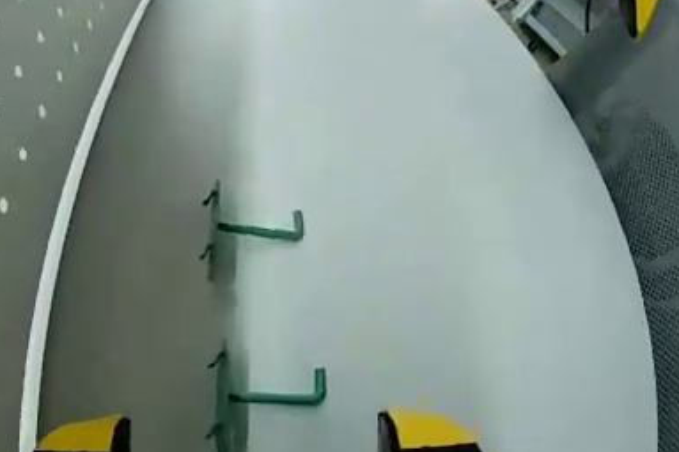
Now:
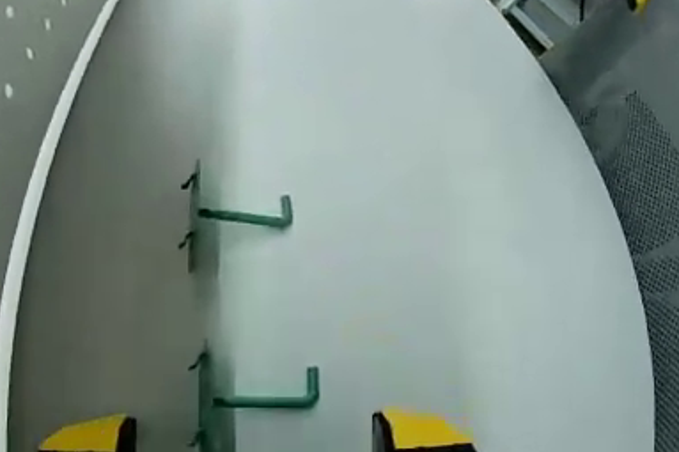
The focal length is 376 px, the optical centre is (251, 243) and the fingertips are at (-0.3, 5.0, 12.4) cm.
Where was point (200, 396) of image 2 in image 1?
[218, 392]
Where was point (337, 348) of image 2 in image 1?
[345, 351]
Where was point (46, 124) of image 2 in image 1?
[75, 145]
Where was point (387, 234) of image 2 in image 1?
[393, 245]
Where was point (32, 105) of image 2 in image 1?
[62, 126]
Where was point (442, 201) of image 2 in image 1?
[446, 212]
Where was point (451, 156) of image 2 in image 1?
[455, 170]
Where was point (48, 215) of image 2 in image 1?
[78, 229]
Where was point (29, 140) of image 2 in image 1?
[60, 160]
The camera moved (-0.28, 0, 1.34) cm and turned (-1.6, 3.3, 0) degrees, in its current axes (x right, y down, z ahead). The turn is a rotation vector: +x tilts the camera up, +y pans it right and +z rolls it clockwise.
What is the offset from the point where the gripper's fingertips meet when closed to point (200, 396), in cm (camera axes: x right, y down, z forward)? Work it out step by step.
Same point in image 1: (218, 392)
Lens distortion: small
Corrected for the turn = (218, 392) rotated by (1.6, -3.3, 0) degrees = (197, 381)
Disparity in y = 381 − 396 = -15 px
Pixels from centre = 381 − 243 = 138 px
Depth = (focal length × move down − pixels from centre × move ahead) ÷ disparity = (376 × 0 − 138 × 1.34) ÷ (-15) = (0 − 184.92) ÷ (-15) = -184.92 ÷ (-15) = 12.3 cm
Right of the camera ≈ -1.8 cm
Down from the camera ≈ 5.3 cm
From the fingertips = (right, down, depth) − fingertips = (-1.8, 5.3, 12.3) − (-0.3, 5.0, 12.4) = (-1.5, 0.3, -0.1) cm
Is that point where the fingertips would close? yes
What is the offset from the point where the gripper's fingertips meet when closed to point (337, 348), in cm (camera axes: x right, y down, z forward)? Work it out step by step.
Same point in image 1: (345, 351)
Lens distortion: small
Corrected for the turn = (345, 351) rotated by (1.6, -3.3, 0) degrees = (322, 338)
Disparity in x = 322 − 337 = -15 px
Pixels from centre = 322 − 251 = 71 px
Depth = (focal length × move right − pixels from centre × move ahead) ÷ disparity = (376 × (-0.28) − 71 × 1.34) ÷ (-15) = (-105.28 − 95.14) ÷ (-15) = -200.42 ÷ (-15) = 13.4 cm
Right of the camera ≈ 3.2 cm
Down from the camera ≈ 3.9 cm
From the fingertips = (right, down, depth) − fingertips = (3.2, 3.9, 13.4) − (-0.3, 5.0, 12.4) = (3.5, -1.1, 1.0) cm
Is that point where the fingertips would close? maybe
